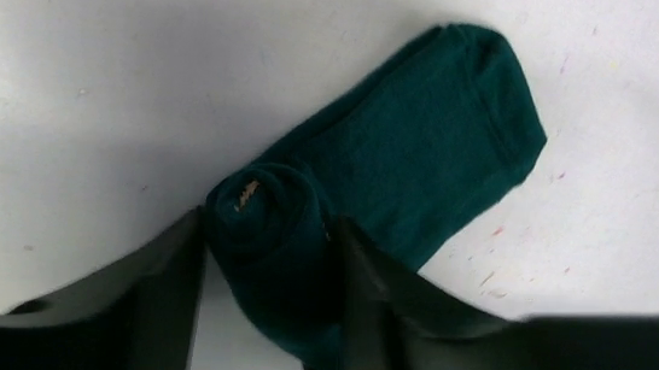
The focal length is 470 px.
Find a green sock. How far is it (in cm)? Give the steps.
Position in the image: (436, 136)
Endpoints: (247, 315), (503, 39)
Apparent size = √((503 − 247)² + (315 − 39)²) = 376 px
Real size ≈ 13.3 cm
Distance = focal length × real size / apparent size = 470 × 13.3 / 376 = 16.6 cm
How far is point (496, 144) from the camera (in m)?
0.187
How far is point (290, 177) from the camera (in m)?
0.145
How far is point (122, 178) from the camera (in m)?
0.138
